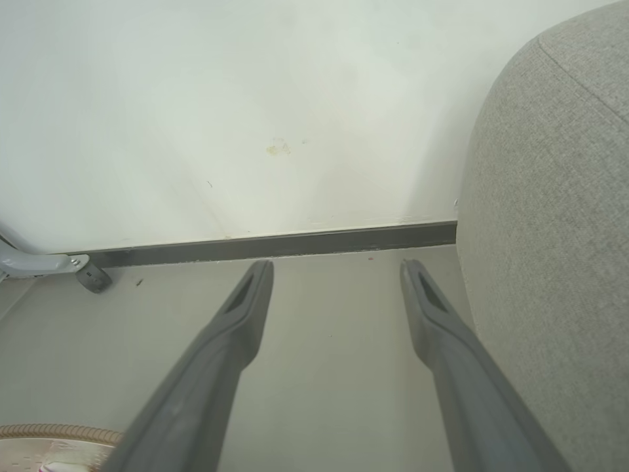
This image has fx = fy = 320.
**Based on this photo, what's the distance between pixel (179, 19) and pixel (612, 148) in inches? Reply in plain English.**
A straight line from pixel (179, 19) to pixel (612, 148) would be 15.8 inches long.

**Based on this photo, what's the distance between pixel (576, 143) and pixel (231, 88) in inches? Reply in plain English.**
A straight line from pixel (576, 143) to pixel (231, 88) would be 14.3 inches long.

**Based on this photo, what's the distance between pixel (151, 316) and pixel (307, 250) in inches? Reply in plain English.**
A straight line from pixel (151, 316) to pixel (307, 250) would be 11.6 inches long.

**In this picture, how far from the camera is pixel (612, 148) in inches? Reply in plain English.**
The camera sees pixel (612, 148) at a depth of 5.0 inches.

